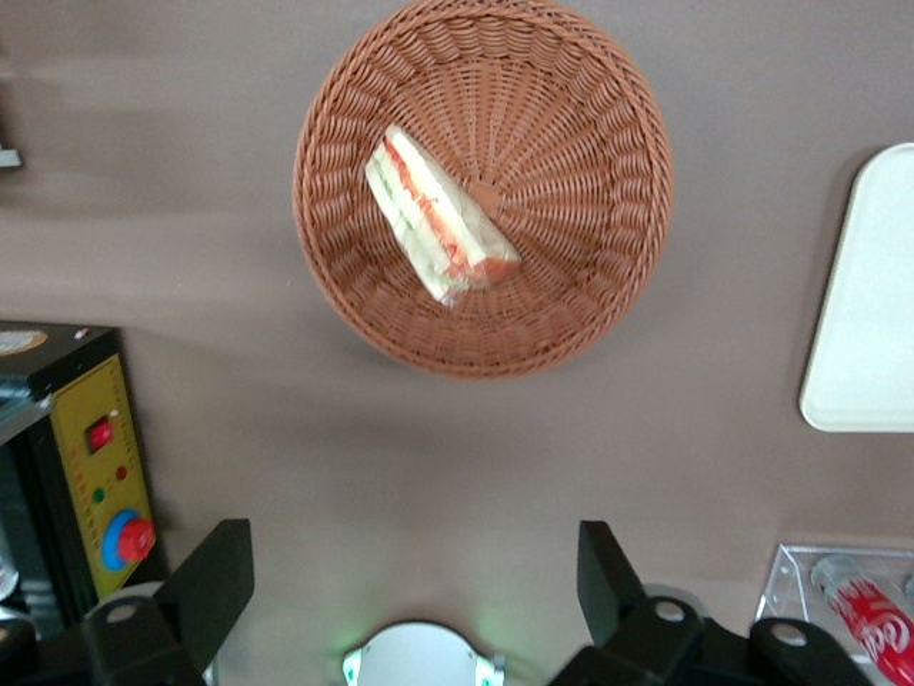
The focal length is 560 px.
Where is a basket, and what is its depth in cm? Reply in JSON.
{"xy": [529, 103], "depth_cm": 43.2}
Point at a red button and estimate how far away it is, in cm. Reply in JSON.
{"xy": [137, 536], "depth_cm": 55.6}
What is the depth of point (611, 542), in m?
0.132
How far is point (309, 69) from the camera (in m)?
0.445
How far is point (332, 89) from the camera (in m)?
0.398
